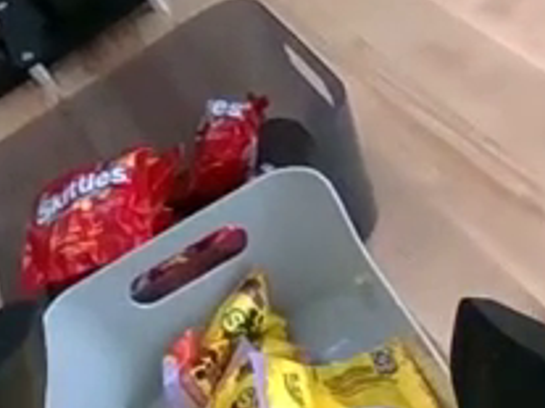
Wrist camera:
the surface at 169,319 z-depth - 15.0 inches
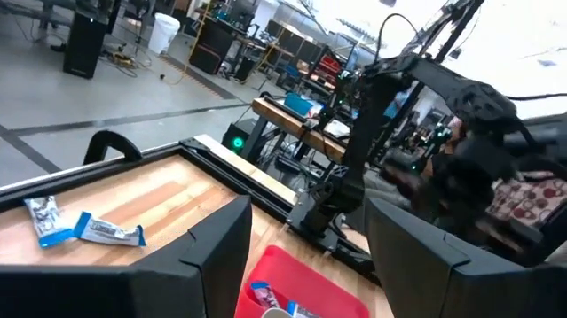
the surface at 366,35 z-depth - 183.3 inches
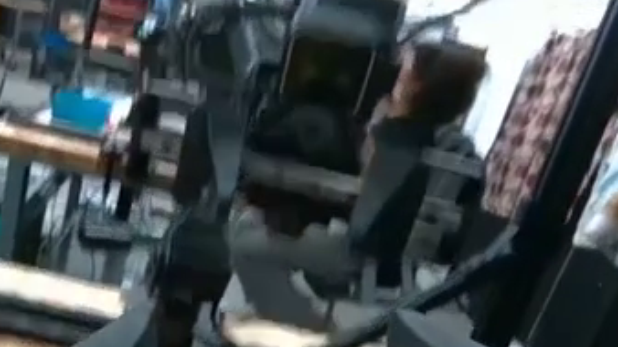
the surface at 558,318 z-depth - 115.7 inches
